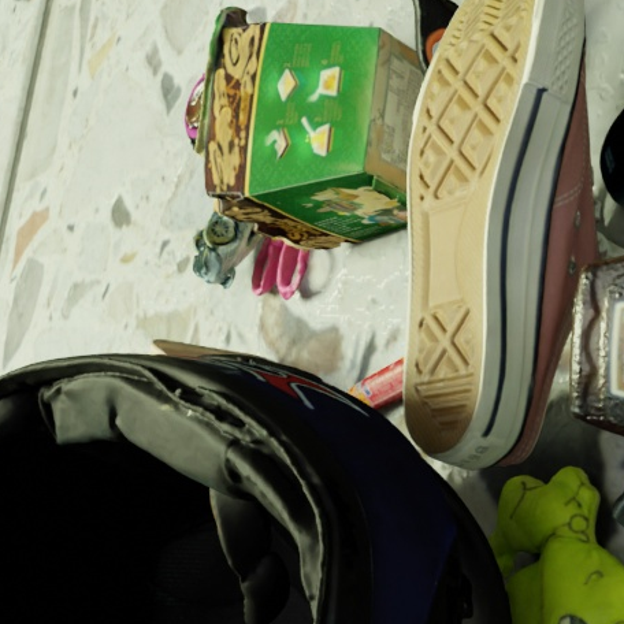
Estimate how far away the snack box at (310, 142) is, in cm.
69.1
